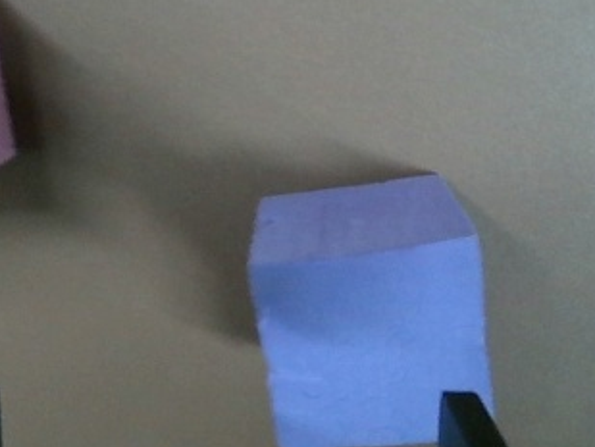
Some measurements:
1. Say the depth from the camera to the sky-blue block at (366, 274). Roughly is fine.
19 centimetres
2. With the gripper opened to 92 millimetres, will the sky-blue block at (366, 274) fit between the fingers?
Yes
